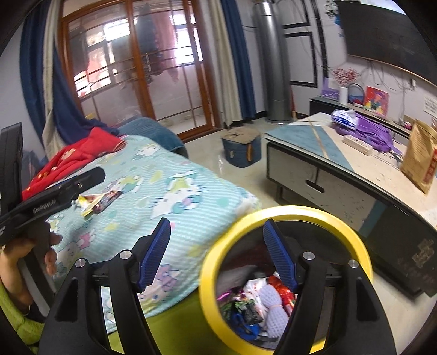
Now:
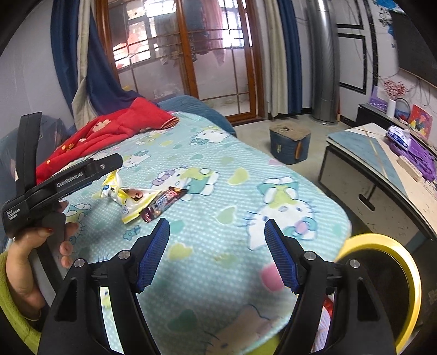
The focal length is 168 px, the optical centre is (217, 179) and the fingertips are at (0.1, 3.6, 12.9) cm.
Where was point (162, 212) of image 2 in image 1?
[106, 207]
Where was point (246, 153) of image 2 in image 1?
[166, 160]
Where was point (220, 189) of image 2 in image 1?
[143, 187]
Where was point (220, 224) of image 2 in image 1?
[138, 208]
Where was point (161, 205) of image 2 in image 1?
[104, 202]
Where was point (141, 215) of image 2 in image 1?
[93, 210]
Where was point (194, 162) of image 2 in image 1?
[131, 172]
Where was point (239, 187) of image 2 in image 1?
[155, 184]
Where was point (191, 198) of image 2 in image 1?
[124, 196]
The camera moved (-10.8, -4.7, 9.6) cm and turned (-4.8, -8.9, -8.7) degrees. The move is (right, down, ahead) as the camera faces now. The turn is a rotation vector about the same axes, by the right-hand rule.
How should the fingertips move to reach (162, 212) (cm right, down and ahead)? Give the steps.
In image 1: (106, 207)
Lens distortion: large, but it has little effect on this depth
Without the rotation = (106, 207) rotated by (4.8, 8.9, 8.7) degrees = (139, 177)
Shift in y = 177 - 212 = -35 px
Pixels from centre = 177 - 179 = -2 px
Depth = (focal length * move down - pixels from centre * move ahead) / shift = (168 * (-4.7) - (-2) * 9.6) / (-35) = (-789.6 - (-19.2)) / (-35) = -770.4 / (-35) = 22.0 cm
Right of the camera: about -7.6 cm
Down from the camera: about 4.5 cm
From the fingertips = (right, down, depth) - fingertips = (-7.6, 4.5, 22.0) - (0.1, 3.6, 12.9) = (-7.7, 0.9, 9.1) cm
Between the fingers? no
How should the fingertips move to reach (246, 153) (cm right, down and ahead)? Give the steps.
In image 1: (166, 160)
Lens distortion: small
Without the rotation = (166, 160) rotated by (4.8, 8.9, 8.7) degrees = (197, 141)
Shift in x = 197 - 246 = -49 px
Pixels from centre = 197 - 217 = -20 px
Depth = (focal length * move right - pixels from centre * move ahead) / shift = (168 * (-10.8) - (-20) * 9.6) / (-49) = (-1814.4 - (-192)) / (-49) = -1622.4 / (-49) = 33.1 cm
Right of the camera: about 5.9 cm
Down from the camera: about -5.2 cm
From the fingertips = (right, down, depth) - fingertips = (5.9, -5.2, 33.1) - (0.1, 3.6, 12.9) = (5.8, -8.8, 20.2) cm
Between the fingers? no
